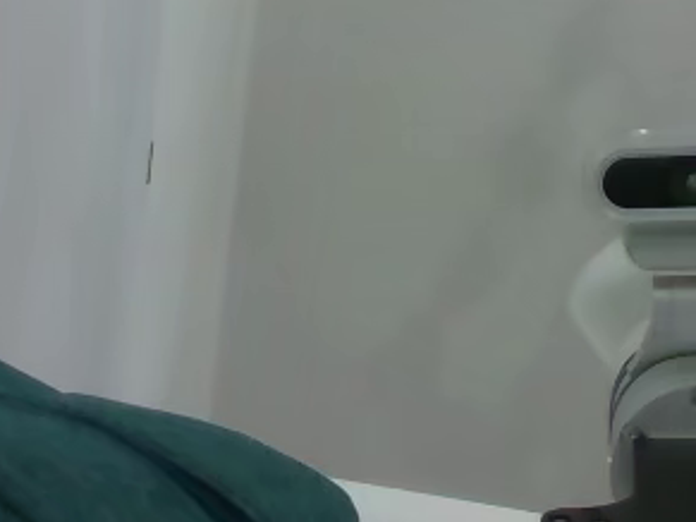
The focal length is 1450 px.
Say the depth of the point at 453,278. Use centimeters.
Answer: Roughly 174.5 centimeters.
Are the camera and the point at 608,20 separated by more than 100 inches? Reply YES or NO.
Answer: NO.
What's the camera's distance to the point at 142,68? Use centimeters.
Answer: 131.5 centimeters from the camera.
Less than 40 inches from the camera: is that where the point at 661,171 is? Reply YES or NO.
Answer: YES.
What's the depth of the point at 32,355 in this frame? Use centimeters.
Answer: The depth is 115.5 centimeters.
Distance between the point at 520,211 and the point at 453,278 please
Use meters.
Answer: Roughly 0.113 meters in a straight line.
